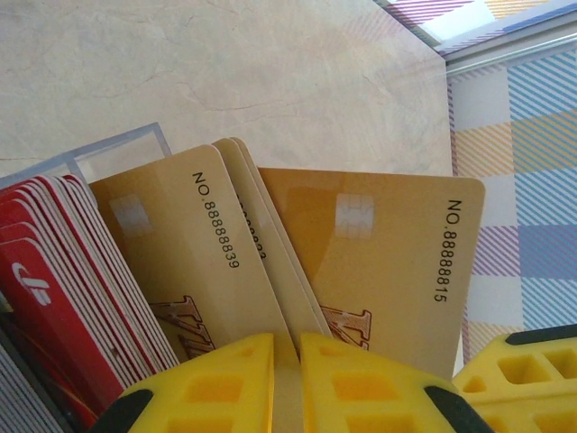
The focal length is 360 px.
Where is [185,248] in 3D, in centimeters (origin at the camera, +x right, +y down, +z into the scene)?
(-2.5, 0.8, 9.0)

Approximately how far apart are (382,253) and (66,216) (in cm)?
6.9

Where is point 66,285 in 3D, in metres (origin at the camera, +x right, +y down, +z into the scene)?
(-0.044, 0.014, 0.072)

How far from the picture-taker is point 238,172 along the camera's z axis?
0.268ft

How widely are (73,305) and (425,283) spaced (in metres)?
0.08

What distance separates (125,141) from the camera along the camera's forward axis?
0.591ft

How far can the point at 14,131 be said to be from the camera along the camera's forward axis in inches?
5.73

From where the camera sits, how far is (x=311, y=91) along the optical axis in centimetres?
29.9

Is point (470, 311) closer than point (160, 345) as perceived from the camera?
No

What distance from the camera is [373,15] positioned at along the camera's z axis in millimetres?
392

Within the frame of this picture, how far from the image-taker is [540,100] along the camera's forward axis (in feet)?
1.84

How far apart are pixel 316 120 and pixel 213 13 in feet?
0.39

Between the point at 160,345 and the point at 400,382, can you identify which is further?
the point at 160,345

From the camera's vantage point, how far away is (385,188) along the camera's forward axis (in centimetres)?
7.8

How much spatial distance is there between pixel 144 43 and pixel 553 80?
24.63 inches

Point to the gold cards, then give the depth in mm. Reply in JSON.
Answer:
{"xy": [379, 262], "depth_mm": 83}

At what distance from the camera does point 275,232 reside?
8.3 centimetres

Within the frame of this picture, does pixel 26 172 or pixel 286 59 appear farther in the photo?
pixel 286 59
